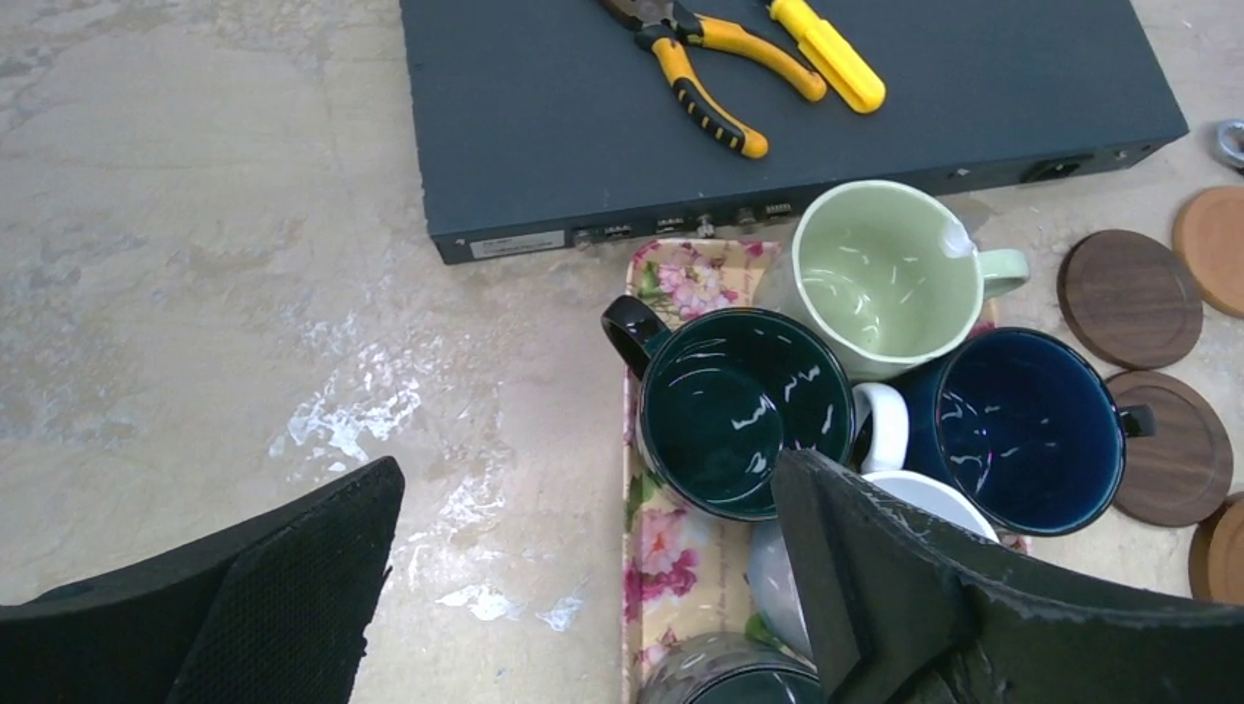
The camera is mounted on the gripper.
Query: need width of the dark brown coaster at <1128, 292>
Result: 0.09 m
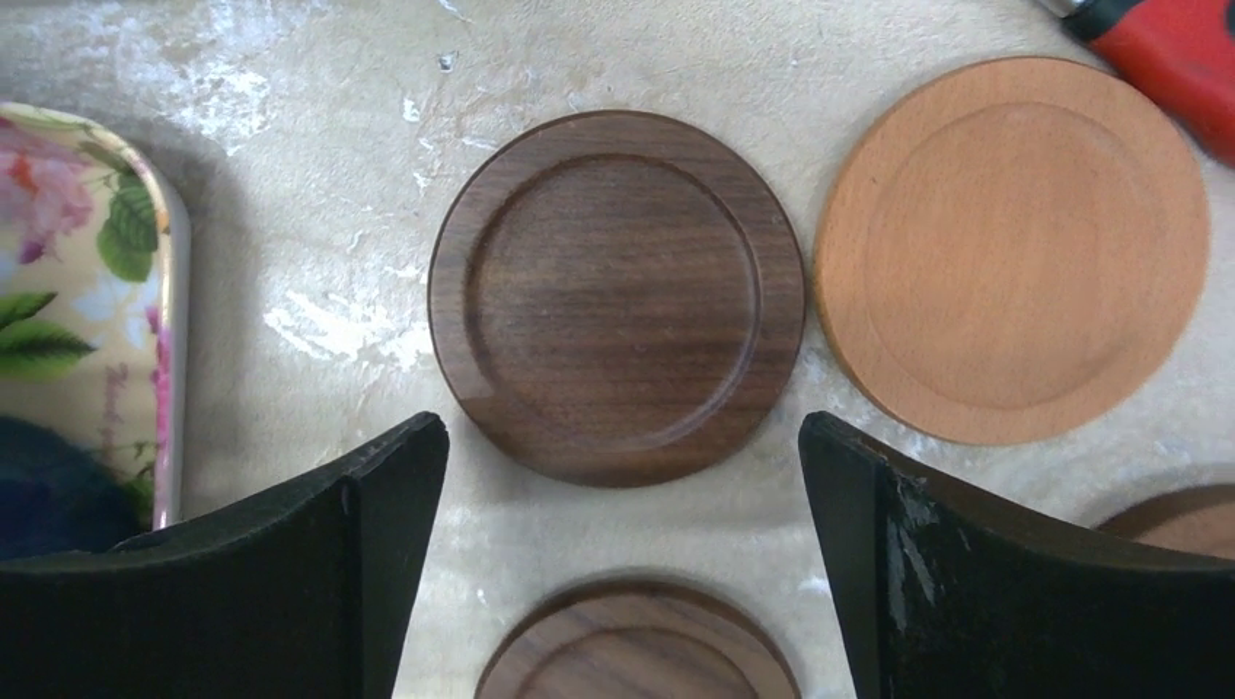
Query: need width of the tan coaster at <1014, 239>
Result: 0.09 m
